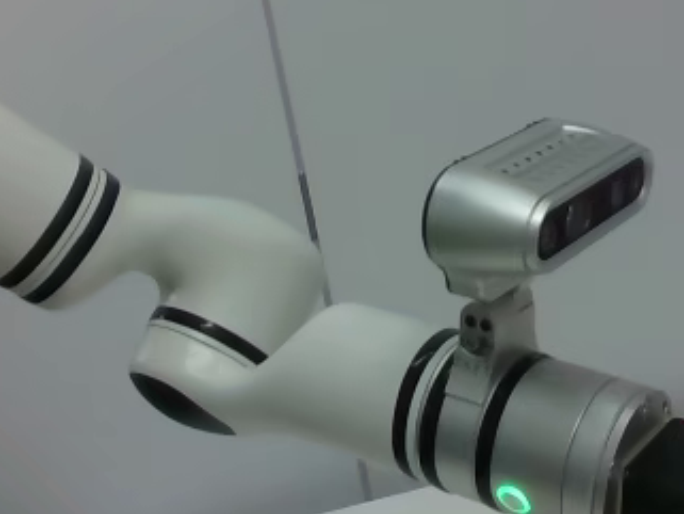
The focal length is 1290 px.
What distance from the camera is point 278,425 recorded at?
0.532 m

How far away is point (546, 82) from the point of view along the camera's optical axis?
0.798 meters

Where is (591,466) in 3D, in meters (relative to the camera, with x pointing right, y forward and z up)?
(0.088, 0.451, -0.073)

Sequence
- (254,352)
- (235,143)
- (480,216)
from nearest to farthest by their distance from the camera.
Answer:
(480,216)
(254,352)
(235,143)

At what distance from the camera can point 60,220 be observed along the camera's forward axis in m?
0.527

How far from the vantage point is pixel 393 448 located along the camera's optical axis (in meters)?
0.499

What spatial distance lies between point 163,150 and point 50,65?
0.080 metres

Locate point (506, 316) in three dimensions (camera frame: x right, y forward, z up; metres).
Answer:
(0.060, 0.469, -0.022)

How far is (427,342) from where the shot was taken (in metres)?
0.504

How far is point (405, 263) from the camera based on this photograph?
2.650 feet

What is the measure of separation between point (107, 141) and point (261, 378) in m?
0.289

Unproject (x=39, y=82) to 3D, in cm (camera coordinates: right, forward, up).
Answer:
(-17.6, 76.2, 10.2)

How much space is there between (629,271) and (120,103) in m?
0.337

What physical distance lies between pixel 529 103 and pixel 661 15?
0.100m

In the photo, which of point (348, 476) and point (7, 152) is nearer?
point (7, 152)

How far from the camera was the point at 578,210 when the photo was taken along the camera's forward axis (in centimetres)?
44.3

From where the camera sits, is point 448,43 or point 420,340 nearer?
point 420,340

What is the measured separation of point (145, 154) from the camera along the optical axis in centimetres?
77.6

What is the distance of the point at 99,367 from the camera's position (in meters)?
0.794

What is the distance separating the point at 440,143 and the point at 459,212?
1.181 feet

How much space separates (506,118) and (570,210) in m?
0.367

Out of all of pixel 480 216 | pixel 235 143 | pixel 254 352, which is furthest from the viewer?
pixel 235 143

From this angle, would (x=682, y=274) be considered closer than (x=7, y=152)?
No
